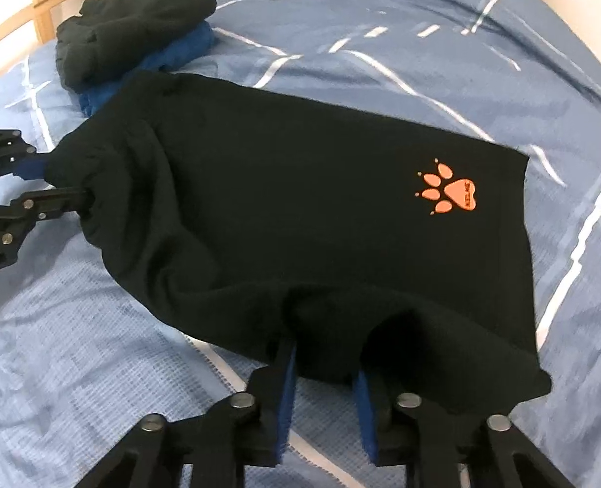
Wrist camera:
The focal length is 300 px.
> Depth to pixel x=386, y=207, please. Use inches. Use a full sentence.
In this image, the depth of pixel x=386, y=207 is roughly 6.7 in.
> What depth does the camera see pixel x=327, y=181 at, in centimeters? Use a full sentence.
Measured from the camera, pixel x=327, y=181 is 17.8 cm away.
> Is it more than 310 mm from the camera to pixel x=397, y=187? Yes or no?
no
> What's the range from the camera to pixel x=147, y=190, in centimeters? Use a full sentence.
From where the picture was taken, pixel x=147, y=190 is about 15.8 cm away.
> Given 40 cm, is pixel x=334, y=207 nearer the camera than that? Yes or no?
yes
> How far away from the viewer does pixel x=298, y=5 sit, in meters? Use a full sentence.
Pixel x=298, y=5 sits 0.399 m from the camera.
